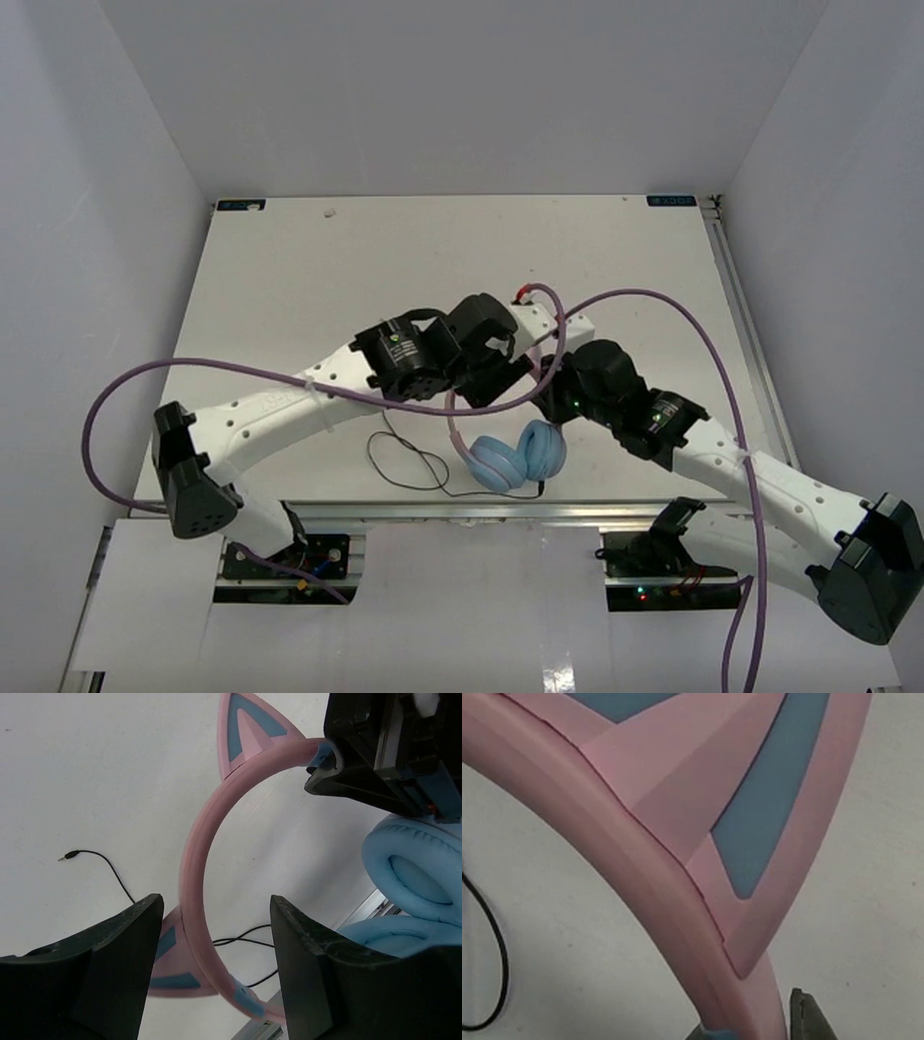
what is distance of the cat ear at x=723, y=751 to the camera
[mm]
79 mm or so.
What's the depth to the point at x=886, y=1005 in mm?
Around 247 mm.
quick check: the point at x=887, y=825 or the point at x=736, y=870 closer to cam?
Looks like the point at x=736, y=870.
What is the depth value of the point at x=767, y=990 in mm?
The depth is 92 mm.
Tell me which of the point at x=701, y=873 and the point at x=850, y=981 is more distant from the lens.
The point at x=850, y=981 is more distant.
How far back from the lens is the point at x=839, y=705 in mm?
Roughly 76 mm.
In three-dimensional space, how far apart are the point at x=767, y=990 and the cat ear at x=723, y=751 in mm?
I'd say 35 mm.
